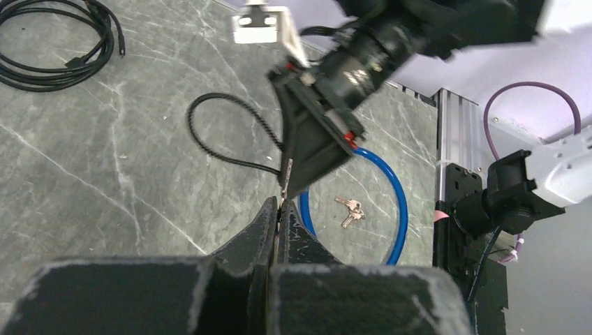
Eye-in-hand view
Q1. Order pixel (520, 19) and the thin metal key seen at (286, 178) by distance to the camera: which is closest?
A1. Pixel (520, 19)

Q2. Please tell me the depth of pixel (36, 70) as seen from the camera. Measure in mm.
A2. 379 millimetres

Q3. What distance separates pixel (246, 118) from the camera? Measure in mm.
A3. 455 millimetres

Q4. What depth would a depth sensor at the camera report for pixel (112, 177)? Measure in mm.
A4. 360 millimetres

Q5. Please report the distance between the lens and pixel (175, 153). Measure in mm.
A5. 397 millimetres

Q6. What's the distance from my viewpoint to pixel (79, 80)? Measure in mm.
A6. 393 millimetres

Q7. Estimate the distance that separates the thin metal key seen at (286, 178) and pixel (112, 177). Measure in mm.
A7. 219 millimetres

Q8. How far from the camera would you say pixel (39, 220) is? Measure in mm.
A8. 318 millimetres

